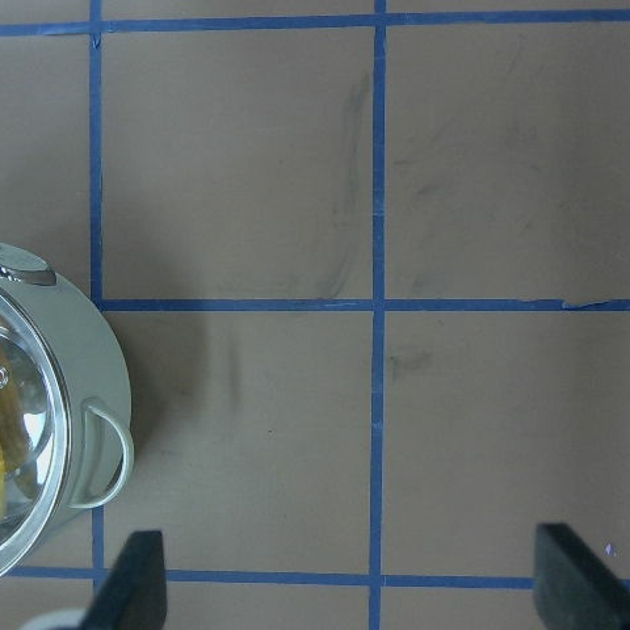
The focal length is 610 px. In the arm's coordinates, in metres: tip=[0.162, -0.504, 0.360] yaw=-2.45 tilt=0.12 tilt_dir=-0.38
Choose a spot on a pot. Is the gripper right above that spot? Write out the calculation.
Pot: at (3, 387)
Going straight down, the gripper lands at: (339, 386)
Error right in the picture ≈ -0.261 m
Error up in the picture ≈ 0.010 m
Picture right, in the arm's axes = (cos(yaw), sin(yaw)) = (cos(-2.45), sin(-2.45)) = (-0.770, -0.638)
Picture up, in the arm's axes = (-sin(yaw), cos(yaw)) = (0.638, -0.770)
Move = error right * picture right + error up * picture up = -0.261 * (-0.770, -0.638) + 0.010 * (0.638, -0.770) = (0.207, 0.159) m
Goal = tip + move = (0.162, -0.504) + (0.207, 0.159) = (0.369, -0.345) m
Distance to move = sqrt(0.207^2 + 0.159^2) = 0.261 m
Lined up (within 0.02 m)? 0.261 >= 0.02, so no
